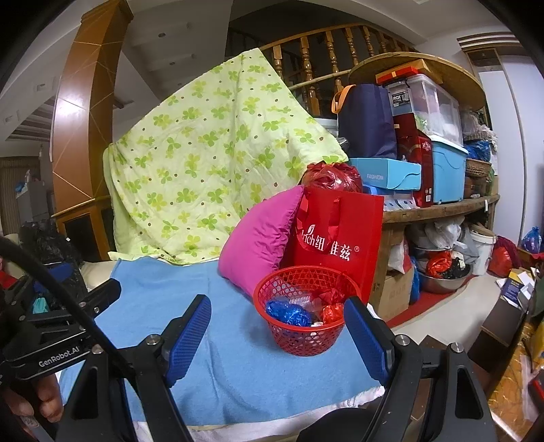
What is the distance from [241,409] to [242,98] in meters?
1.346

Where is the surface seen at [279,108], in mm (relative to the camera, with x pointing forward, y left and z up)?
(961, -20, 698)

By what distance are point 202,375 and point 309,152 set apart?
2.736ft

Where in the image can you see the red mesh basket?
[305,305]

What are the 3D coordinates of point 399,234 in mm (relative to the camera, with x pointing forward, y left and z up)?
(749, -504, 22)

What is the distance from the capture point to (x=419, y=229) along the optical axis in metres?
1.094

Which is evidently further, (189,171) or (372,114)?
(189,171)

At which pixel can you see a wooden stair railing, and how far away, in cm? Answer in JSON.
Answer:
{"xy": [316, 68], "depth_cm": 150.8}

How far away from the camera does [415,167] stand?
65.4 centimetres

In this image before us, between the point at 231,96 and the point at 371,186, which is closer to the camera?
the point at 371,186

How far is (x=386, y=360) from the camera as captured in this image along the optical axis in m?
0.073

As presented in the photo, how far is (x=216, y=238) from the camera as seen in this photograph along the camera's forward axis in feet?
3.781

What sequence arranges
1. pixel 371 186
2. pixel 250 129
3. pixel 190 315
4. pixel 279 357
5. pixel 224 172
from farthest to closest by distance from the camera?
pixel 224 172 → pixel 250 129 → pixel 371 186 → pixel 279 357 → pixel 190 315

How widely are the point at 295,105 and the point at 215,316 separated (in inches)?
42.01

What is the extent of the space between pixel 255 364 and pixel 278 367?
5.1 centimetres

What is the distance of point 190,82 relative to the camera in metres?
1.028

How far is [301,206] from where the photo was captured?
0.621 meters

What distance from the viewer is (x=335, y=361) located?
1.328 feet

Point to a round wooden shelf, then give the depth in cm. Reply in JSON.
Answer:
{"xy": [442, 207], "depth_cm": 75.9}

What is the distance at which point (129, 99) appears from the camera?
8.382 feet
